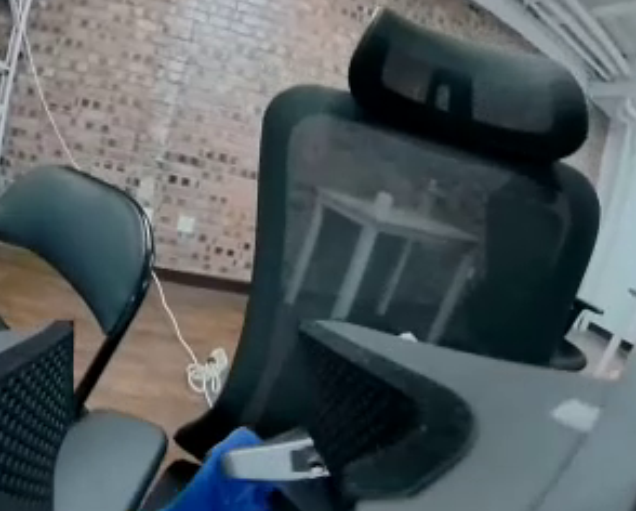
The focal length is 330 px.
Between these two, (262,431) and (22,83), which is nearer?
(262,431)

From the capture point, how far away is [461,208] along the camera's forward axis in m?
0.443

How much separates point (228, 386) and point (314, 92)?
0.357 meters

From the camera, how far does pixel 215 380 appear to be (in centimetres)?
126.0

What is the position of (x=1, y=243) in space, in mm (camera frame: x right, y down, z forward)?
(-1684, 42, 1242)

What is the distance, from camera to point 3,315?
0.912 meters

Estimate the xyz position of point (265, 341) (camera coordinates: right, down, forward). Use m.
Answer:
(-0.054, 0.095, 0.369)

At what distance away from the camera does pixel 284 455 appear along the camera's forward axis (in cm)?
25.9

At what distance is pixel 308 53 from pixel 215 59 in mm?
548

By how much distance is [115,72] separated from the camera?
1.227m

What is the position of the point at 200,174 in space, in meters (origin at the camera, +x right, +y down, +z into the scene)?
(-0.617, -0.429, 1.646)

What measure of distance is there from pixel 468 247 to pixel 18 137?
74.23 inches

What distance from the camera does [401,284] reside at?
419mm

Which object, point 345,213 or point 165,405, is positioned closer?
point 345,213

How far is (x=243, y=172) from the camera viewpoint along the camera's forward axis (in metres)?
1.755

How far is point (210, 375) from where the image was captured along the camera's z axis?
125.4 cm

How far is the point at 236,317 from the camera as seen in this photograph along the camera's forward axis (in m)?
1.767

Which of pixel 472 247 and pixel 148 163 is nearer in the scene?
pixel 472 247

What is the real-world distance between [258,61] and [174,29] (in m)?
0.496

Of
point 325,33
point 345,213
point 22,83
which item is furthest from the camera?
point 325,33

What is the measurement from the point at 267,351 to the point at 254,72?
5.350 ft

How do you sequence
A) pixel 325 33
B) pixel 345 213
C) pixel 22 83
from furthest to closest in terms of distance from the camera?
pixel 325 33, pixel 22 83, pixel 345 213

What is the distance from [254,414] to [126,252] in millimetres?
283
